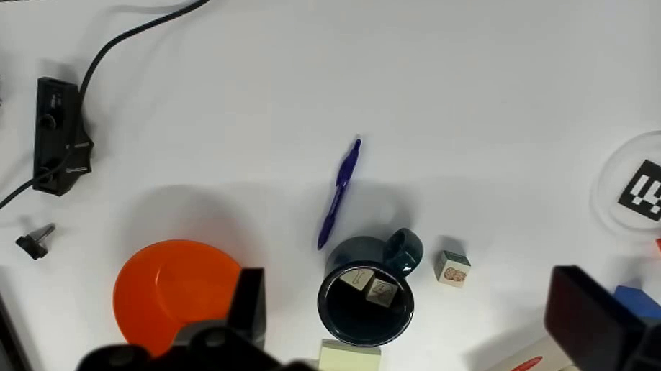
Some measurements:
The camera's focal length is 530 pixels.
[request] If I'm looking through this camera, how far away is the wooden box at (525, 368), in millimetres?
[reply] 647 millimetres.
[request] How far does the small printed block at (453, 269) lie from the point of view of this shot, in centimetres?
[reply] 61.4 centimetres or so.
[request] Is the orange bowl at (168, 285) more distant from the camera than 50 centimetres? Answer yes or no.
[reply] yes
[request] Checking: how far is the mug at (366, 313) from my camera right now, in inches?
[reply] 24.3 inches from the camera.
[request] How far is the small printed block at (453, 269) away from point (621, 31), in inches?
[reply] I get 11.9 inches.
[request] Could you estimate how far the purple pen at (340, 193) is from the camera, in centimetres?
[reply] Looks like 62.0 centimetres.
